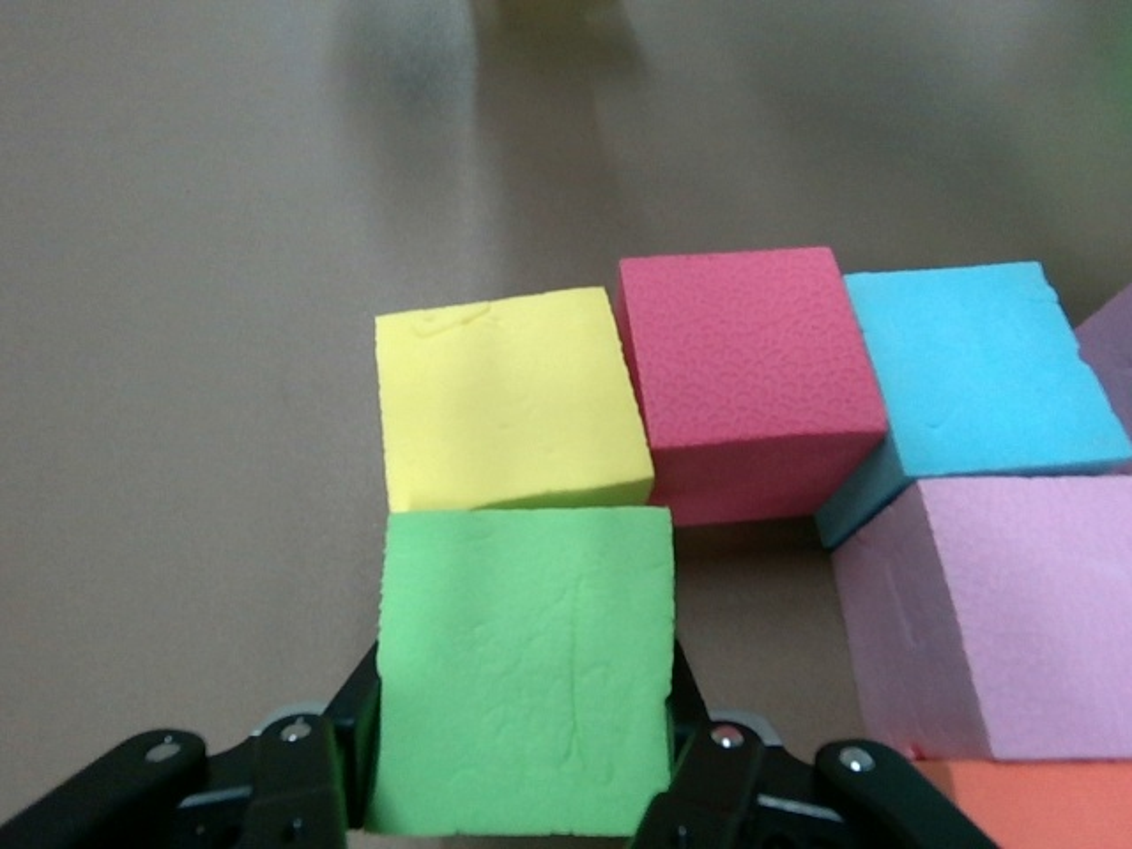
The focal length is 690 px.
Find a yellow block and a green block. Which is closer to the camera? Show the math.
Yellow block: pixel (508, 400), depth ≈ 16.7 cm
Green block: pixel (526, 669), depth ≈ 12.9 cm
Compare the depths: 12.9 < 16.7
Closer: green block
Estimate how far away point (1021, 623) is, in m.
0.146
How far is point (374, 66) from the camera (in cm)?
31.5
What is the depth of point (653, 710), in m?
0.126
